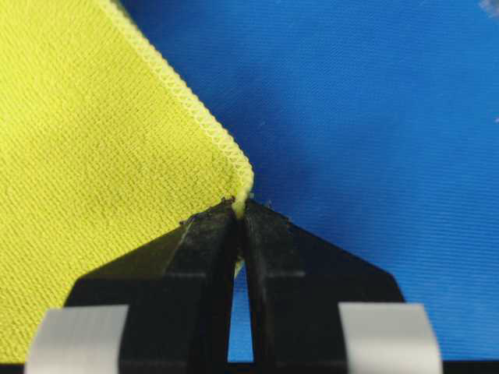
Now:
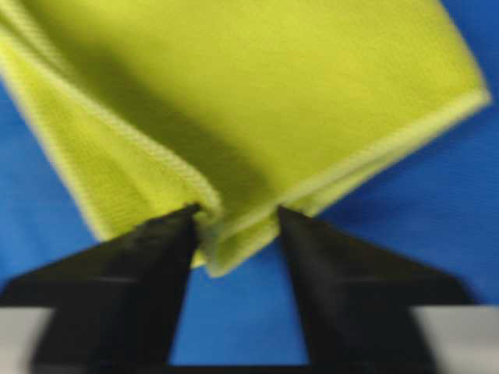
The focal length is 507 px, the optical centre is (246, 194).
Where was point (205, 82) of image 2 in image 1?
out of view
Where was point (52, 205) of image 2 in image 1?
out of view
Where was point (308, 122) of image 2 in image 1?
out of view
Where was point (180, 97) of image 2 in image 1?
out of view
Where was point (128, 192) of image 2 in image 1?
out of view
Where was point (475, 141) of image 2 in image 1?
out of view
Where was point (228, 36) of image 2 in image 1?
out of view
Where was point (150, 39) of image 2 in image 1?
out of view
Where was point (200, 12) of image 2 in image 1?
out of view
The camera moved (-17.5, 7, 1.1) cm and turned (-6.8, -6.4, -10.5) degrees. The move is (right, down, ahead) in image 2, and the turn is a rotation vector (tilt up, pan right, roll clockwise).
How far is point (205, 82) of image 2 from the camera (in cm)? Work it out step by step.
In image 1: out of view, so can't triangulate
Depth by eye ≈ 19.0 cm
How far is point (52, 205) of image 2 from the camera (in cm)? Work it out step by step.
In image 1: out of view, so can't triangulate
Depth by eye ≈ 21.0 cm
